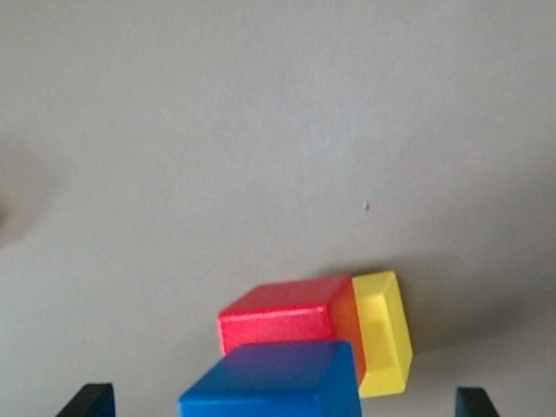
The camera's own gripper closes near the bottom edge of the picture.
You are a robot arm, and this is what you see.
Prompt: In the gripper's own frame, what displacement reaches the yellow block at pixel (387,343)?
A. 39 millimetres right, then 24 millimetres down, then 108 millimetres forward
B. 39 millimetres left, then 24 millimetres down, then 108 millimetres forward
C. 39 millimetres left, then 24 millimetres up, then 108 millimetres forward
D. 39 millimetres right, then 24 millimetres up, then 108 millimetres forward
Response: A. 39 millimetres right, then 24 millimetres down, then 108 millimetres forward

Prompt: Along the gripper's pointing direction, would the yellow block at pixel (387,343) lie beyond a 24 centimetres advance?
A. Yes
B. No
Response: B. No

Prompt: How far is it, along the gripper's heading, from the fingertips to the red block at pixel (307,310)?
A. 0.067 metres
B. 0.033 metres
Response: A. 0.067 metres

